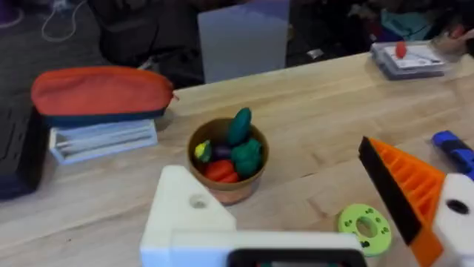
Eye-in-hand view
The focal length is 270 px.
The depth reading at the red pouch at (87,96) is 48.1 centimeters.
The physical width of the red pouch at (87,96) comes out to 10.4 centimeters.
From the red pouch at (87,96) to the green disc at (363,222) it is 54.7 centimeters.
